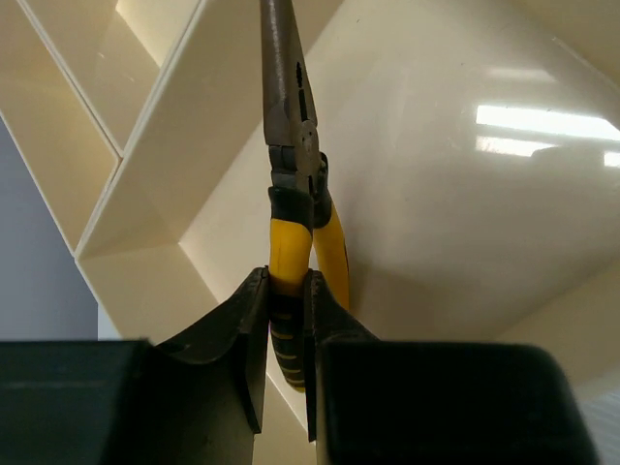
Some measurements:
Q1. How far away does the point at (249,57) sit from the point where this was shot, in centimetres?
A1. 16.4 cm

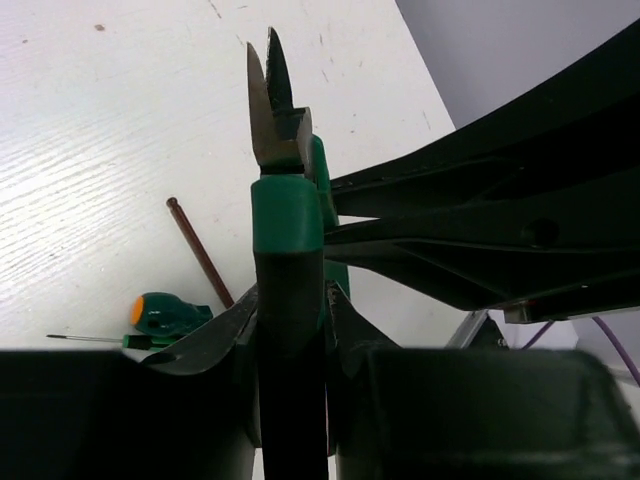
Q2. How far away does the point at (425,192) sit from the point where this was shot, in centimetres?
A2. 13.9 cm

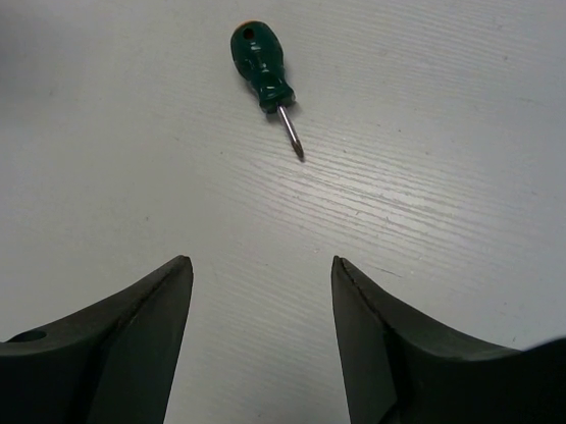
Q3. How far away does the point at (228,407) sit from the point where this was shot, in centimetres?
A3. 25.2 cm

